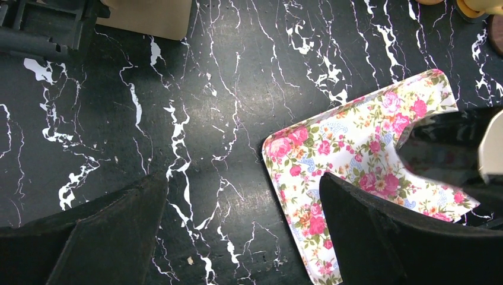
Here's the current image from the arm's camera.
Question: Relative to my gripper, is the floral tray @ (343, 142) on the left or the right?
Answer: Right, that's it.

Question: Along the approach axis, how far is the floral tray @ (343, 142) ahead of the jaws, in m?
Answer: About 0.143 m along the axis.

